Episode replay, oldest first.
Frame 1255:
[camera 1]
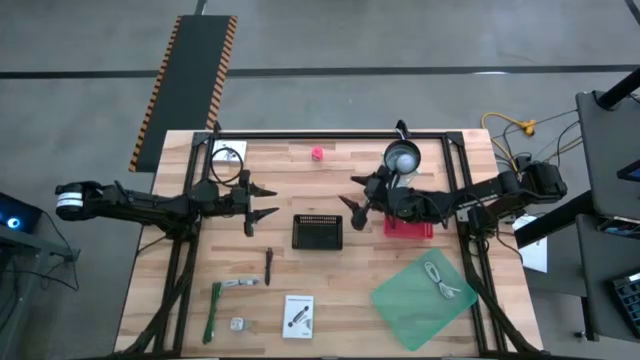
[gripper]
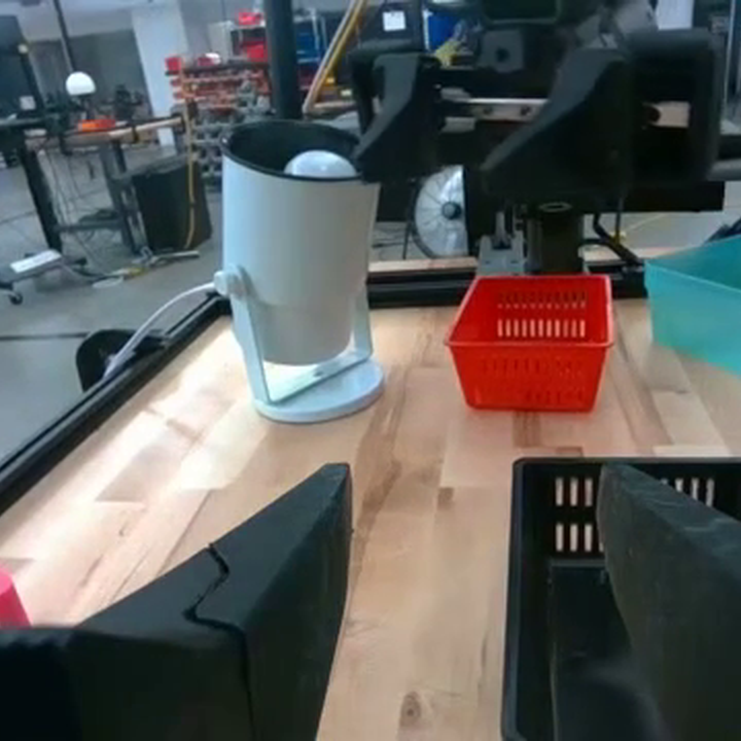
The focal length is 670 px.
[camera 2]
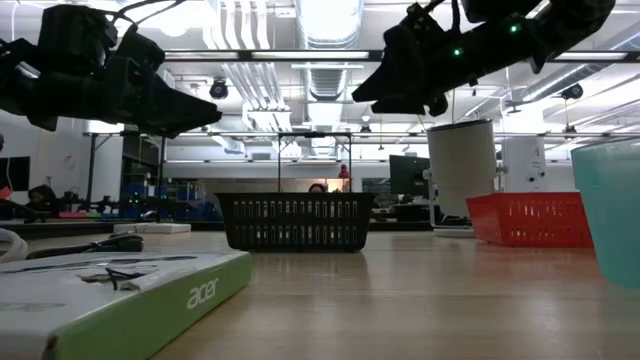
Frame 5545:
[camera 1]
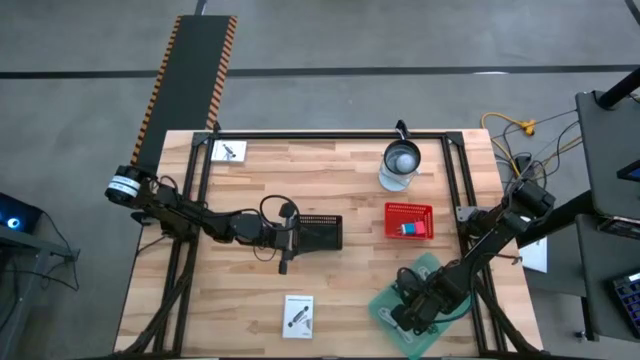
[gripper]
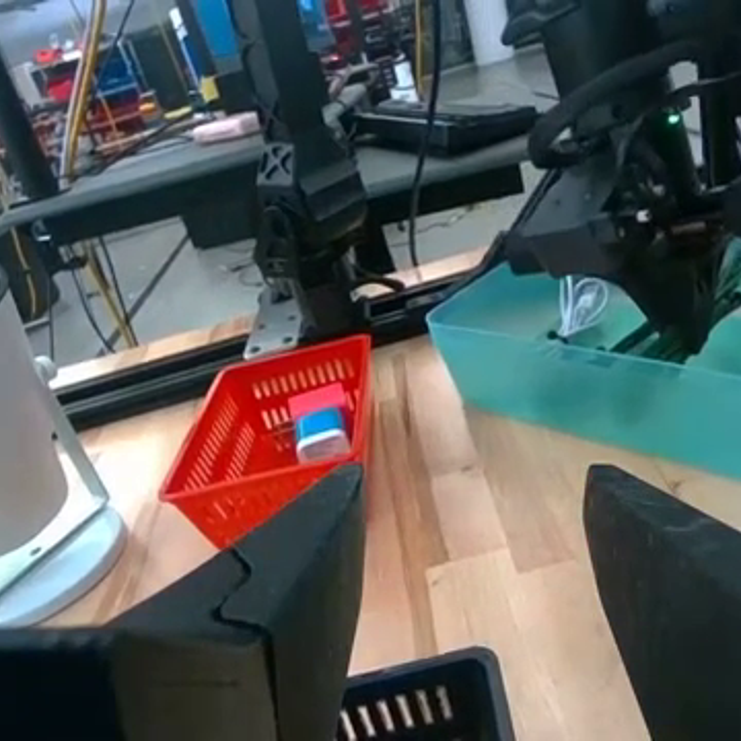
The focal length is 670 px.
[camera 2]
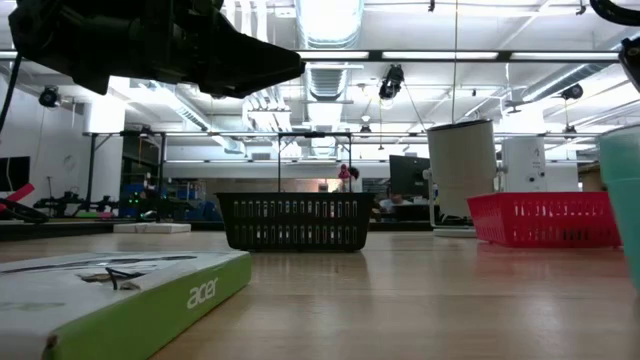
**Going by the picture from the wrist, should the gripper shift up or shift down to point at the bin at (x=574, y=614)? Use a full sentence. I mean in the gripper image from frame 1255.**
In the wrist camera frame, the gripper points at the bin at (x=574, y=614) by going down.

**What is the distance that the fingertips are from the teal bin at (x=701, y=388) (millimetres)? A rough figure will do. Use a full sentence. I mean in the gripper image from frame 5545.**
Measured at the fingertips, my distance to the teal bin at (x=701, y=388) is 239 millimeters.

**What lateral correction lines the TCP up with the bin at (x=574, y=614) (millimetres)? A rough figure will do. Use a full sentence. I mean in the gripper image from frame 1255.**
For the fingers to line up with the bin at (x=574, y=614), the hand should shift 60 millimeters right.

